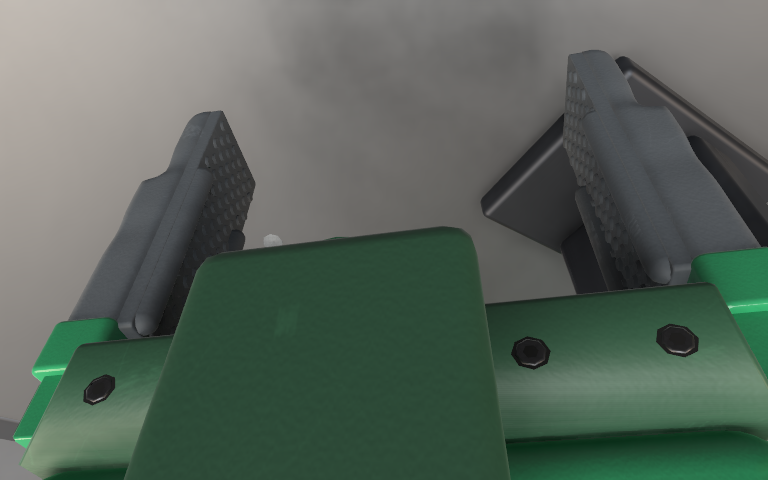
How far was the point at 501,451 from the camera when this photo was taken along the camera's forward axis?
40 mm

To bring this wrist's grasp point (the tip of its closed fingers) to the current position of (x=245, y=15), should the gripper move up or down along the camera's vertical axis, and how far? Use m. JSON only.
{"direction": "up", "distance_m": 0.041}

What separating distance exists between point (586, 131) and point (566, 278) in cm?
16.8

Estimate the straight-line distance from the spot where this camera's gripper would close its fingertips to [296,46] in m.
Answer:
0.055

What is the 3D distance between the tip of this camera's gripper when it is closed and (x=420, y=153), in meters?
0.062

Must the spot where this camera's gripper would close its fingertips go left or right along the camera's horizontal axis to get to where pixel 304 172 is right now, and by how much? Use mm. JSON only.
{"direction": "left", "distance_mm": 37}

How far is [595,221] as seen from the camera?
0.126 m

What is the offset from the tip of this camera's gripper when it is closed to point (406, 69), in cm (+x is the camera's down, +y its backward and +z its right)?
(-2.8, -3.6, 0.5)

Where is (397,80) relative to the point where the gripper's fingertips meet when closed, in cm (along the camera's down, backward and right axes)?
(-2.5, -3.8, 0.1)

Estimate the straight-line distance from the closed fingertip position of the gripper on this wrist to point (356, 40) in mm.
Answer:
46

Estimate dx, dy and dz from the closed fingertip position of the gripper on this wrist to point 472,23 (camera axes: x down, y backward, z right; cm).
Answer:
(-4.0, -2.4, 2.6)

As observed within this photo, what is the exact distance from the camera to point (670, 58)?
0.189 metres

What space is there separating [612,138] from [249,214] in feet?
0.546

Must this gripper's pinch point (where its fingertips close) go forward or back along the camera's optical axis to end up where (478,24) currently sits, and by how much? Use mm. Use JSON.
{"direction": "forward", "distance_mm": 25}

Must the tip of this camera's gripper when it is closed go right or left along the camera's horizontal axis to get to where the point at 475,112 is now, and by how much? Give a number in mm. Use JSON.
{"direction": "right", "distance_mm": 32}

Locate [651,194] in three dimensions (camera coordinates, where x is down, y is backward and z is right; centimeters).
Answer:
(-0.8, -9.8, 4.9)

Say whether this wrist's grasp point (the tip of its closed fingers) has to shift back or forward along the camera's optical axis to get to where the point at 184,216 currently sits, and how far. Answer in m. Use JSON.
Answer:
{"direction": "back", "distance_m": 0.034}

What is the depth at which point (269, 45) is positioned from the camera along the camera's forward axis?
0.183 m

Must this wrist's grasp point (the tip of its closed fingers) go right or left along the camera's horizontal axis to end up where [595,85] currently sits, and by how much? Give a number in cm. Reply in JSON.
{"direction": "right", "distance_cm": 4.7}

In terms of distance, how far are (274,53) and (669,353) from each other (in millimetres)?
161
